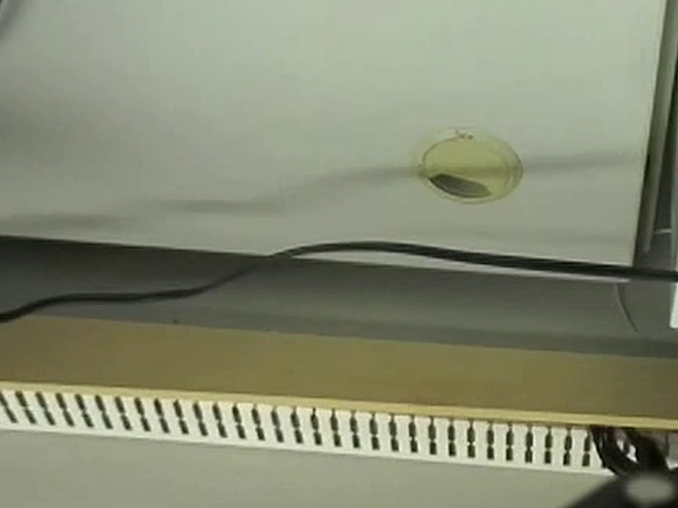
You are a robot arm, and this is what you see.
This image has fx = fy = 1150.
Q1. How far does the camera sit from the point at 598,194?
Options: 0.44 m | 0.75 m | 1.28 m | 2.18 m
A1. 0.75 m

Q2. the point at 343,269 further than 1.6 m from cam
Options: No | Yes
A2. No

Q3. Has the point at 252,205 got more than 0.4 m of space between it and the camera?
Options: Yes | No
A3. Yes

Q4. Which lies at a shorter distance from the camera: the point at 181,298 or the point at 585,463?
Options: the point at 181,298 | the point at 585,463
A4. the point at 585,463

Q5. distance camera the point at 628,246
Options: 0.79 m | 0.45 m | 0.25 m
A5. 0.79 m

